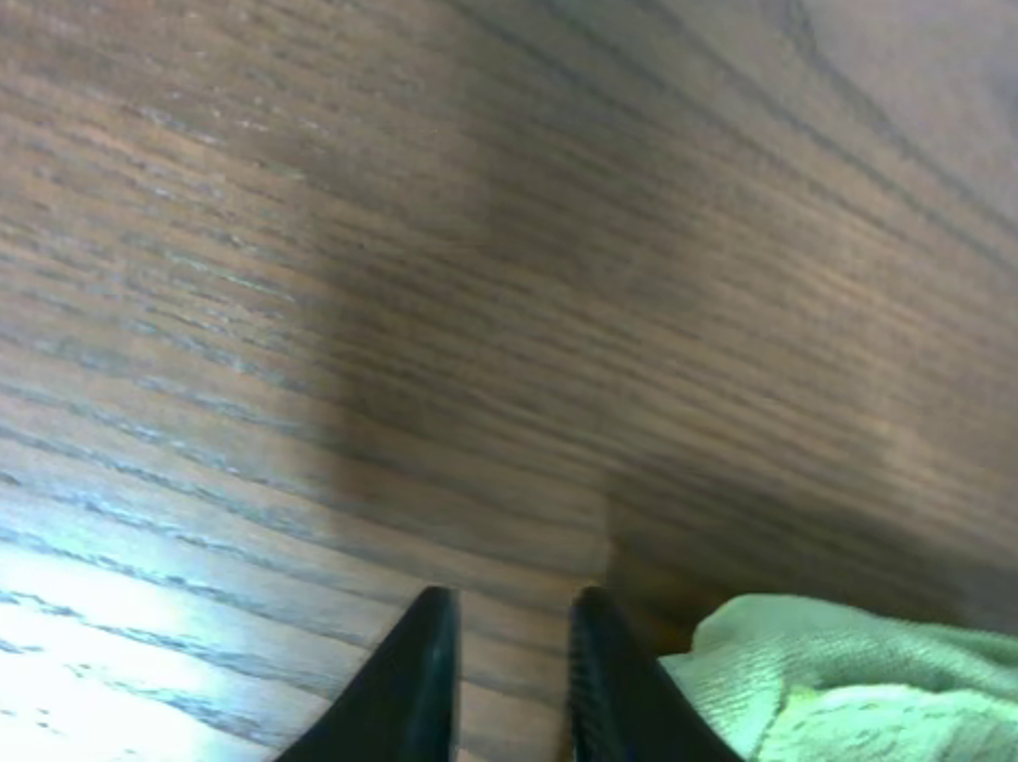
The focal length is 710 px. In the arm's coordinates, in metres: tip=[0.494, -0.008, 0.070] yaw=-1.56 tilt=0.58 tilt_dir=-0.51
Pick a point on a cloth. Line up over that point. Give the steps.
Cloth: at (821, 682)
Where the gripper would land: (403, 524)
Gap right in the picture: about 0.085 m
Gap up in the picture: about -0.031 m
Picture right, in the arm's axes = (cos(yaw), sin(yaw)) = (cos(-1.56), sin(-1.56)) = (0.011, -1.000)
Picture up, in the arm's axes = (-sin(yaw), cos(yaw)) = (1.000, 0.011)
Move = gap right * picture right + gap up * picture up = 0.085 * (0.011, -1.000) + (-0.031) * (1.000, 0.011) = (-0.030, -0.085) m
New position = tip + move = (0.494, -0.008) + (-0.030, -0.085) = (0.464, -0.093) m
Length of the move = sqrt((-0.030)^2 + (-0.085)^2) = 0.090 m
Already lined up (within 0.02 m)? 0.090 >= 0.02, so no
